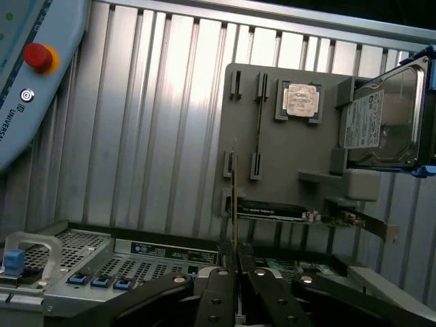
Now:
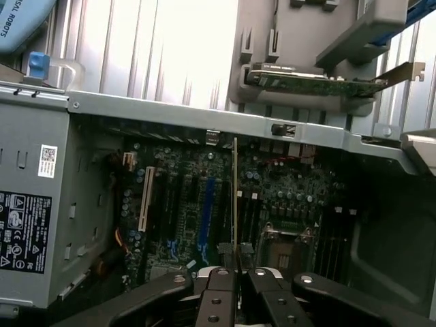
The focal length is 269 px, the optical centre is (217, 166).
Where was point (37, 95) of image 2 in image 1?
[11, 299]
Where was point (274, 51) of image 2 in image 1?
[256, 174]
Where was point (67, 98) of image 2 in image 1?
[41, 300]
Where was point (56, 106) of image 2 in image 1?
[30, 310]
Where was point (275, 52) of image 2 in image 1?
[257, 175]
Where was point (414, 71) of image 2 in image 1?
[388, 235]
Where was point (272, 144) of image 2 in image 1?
hidden
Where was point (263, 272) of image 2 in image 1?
on the gripper
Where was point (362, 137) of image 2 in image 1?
hidden
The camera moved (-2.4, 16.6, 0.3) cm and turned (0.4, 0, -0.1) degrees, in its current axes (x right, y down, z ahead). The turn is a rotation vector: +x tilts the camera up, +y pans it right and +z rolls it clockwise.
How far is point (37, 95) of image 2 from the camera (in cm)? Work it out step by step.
Same point in image 1: (11, 299)
Lens distortion: small
Without the rotation = (11, 299) rotated by (-0.4, 0, 0.1) degrees = (10, 301)
Disparity in y = 301 − 95 = 206 px
Pixels from centre = 301 − 166 = 135 px
Depth = (focal length × move down − pixels from centre × move ahead) ÷ disparity = (269 × 16.6 − 135 × 0.3) ÷ 206 = (4465.4 − 40.5) ÷ 206 = 4424.9 ÷ 206 = 21.5 cm
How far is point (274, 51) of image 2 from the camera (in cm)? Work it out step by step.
Same point in image 1: (256, 174)
Lens distortion: small
Without the rotation = (256, 174) rotated by (-0.4, 0, 0.1) degrees = (256, 176)
Disparity in y = 176 − 51 = 125 px
Pixels from centre = 176 − 166 = 10 px
Depth = (focal length × move down − pixels from centre × move ahead) ÷ disparity = (269 × 16.6 − 10 × 0.3) ÷ 125 = (4465.4 − 3) ÷ 125 = 4462.4 ÷ 125 = 35.7 cm
